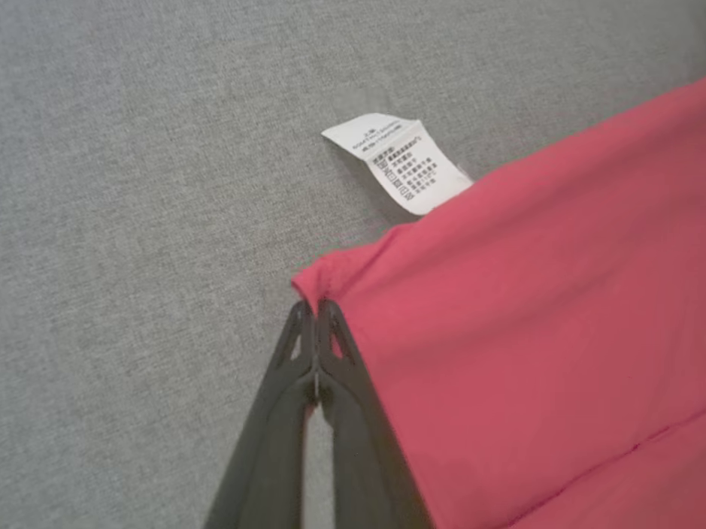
**Estimate how far from the lens the white care label at 405,162 is.**
15.7 cm

**please estimate depth for the surface at 393,159**
15.6 cm

**I need to know: is the surface at 573,127 over 40 cm from the camera?**
No

**Can you tell how far the surface at 28,92 is from the camera?**
13.0 cm

